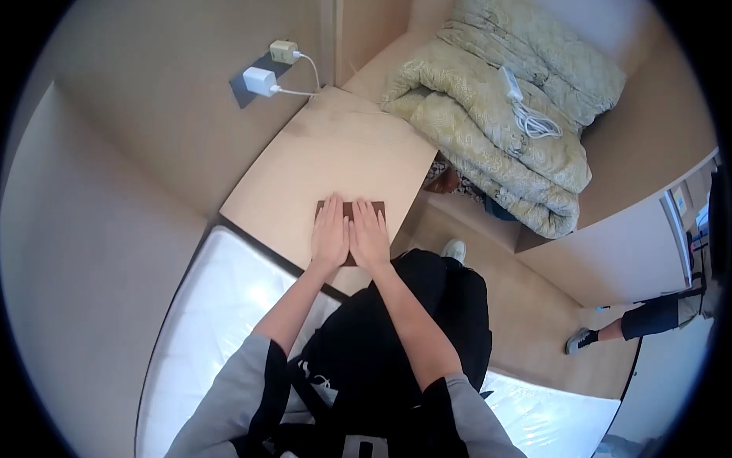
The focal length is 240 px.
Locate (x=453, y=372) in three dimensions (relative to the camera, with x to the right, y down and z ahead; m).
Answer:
(0.121, 0.197, 0.272)

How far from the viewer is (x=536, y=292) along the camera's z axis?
3.216 ft

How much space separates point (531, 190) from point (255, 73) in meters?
0.725

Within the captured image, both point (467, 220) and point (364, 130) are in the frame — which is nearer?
point (364, 130)

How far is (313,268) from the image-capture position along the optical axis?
44.0 centimetres

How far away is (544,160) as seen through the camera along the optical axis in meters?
0.497

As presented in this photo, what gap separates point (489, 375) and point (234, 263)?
26.71 inches

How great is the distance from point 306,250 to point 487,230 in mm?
880

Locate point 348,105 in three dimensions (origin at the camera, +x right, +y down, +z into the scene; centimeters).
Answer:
(-5.0, -35.9, 62.9)

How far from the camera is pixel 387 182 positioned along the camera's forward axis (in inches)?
21.81

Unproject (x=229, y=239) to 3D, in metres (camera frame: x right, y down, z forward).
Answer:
(-0.323, 0.025, 0.504)

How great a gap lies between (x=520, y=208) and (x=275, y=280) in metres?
0.695

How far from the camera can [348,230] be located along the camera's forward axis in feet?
1.672

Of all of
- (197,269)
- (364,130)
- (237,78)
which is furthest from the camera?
(364,130)

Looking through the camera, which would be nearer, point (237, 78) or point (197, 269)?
point (237, 78)

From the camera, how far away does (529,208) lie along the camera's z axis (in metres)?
0.600

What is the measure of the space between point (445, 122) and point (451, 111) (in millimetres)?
39

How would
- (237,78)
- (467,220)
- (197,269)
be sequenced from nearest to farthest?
(237,78)
(197,269)
(467,220)

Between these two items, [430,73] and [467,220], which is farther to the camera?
[467,220]

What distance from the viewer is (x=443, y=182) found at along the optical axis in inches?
33.87

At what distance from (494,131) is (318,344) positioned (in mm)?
634

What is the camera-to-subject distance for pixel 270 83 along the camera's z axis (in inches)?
14.46

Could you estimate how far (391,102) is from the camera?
0.596m
